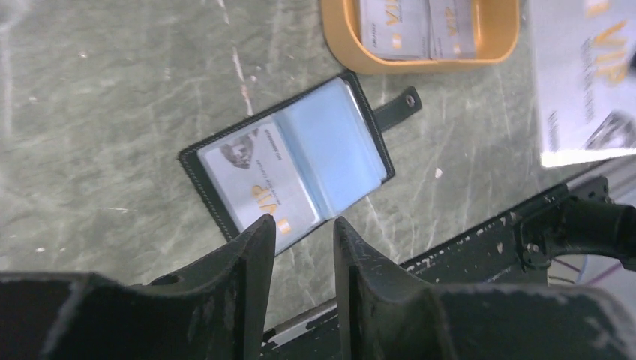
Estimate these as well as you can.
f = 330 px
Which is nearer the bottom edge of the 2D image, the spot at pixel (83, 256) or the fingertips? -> the spot at pixel (83, 256)
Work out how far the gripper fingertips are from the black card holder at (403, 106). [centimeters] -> roughly 19.7 centimeters
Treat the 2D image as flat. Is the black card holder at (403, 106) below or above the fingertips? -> above
